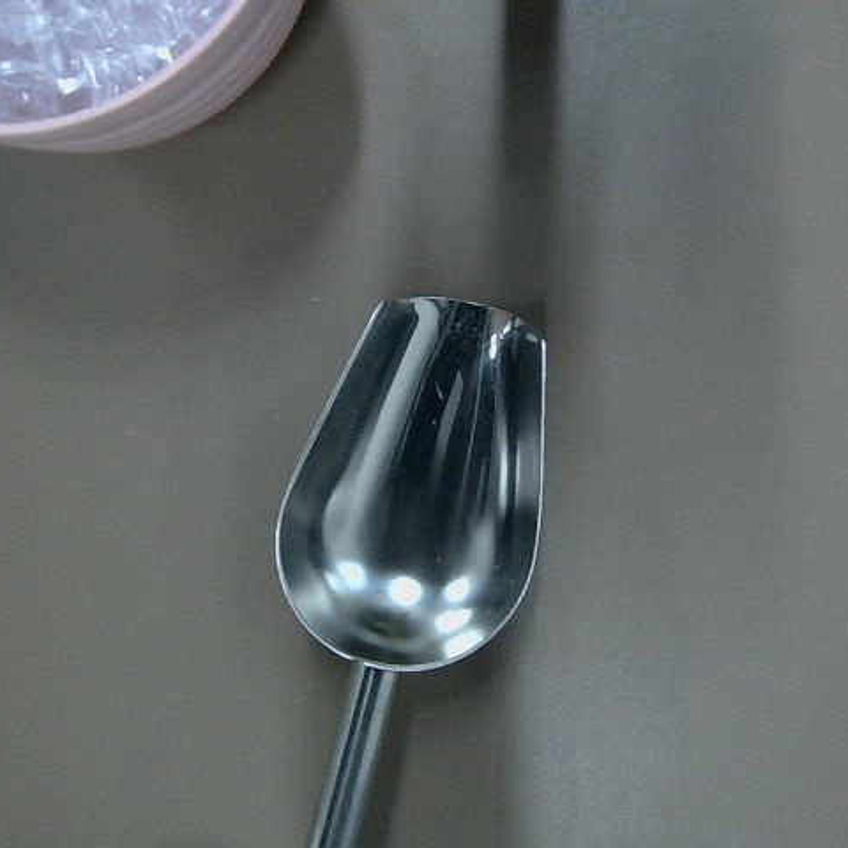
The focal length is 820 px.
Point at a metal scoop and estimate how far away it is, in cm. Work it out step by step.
Location: (423, 514)
Edge pixels: (278, 568), (530, 578)
Span in pixels = √((530 − 278)² + (578 − 568)²) = 252 px
True span ≈ 9.3 cm
Distance = focal length × true span / span in pixels = 820 × 9.3 / 252 = 30.3 cm
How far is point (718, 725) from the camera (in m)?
0.327
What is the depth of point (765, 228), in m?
0.329
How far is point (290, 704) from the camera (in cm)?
34.1
